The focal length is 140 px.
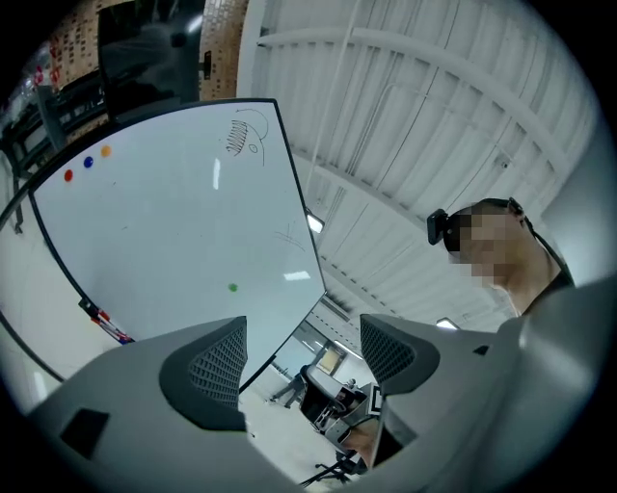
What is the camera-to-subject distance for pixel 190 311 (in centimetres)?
38.8

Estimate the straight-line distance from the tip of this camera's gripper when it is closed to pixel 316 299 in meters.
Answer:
0.949

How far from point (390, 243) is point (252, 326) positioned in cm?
189.9

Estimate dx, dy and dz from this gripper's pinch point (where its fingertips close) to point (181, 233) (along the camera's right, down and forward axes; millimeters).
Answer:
(-373, -86, 237)

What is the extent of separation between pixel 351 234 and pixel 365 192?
0.826 metres

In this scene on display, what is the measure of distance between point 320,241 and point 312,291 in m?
1.864

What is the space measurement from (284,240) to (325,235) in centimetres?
194.4

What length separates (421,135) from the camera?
0.934 meters

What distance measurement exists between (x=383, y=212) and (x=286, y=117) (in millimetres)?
1792

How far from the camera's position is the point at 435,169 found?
1034 mm

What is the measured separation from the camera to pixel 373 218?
1788 millimetres

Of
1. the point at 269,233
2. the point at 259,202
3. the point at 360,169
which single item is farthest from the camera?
the point at 360,169

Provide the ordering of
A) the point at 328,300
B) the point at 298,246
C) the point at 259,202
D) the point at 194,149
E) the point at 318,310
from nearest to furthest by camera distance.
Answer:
1. the point at 194,149
2. the point at 259,202
3. the point at 298,246
4. the point at 328,300
5. the point at 318,310

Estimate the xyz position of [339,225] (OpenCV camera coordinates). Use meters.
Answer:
(0.513, -0.297, 2.226)

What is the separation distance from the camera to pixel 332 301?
368.9 cm

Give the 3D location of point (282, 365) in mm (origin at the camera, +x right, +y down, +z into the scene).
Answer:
(-792, 4007, 3969)

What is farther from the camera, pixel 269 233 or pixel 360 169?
pixel 360 169

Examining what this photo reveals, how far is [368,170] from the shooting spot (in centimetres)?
147.4

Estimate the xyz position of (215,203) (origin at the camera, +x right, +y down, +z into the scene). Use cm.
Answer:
(-29.0, -13.1, 41.0)

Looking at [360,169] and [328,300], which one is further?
[328,300]

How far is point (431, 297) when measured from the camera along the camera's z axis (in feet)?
5.870

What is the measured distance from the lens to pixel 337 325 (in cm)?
421.6

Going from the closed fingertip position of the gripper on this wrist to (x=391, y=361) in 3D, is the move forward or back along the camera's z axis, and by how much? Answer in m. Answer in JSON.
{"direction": "back", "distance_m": 0.056}

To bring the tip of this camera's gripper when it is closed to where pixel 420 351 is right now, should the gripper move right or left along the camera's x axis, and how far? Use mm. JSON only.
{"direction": "right", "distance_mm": 36}

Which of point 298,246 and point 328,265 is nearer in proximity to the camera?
point 298,246

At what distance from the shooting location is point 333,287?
334.1 centimetres

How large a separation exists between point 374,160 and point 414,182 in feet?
1.570
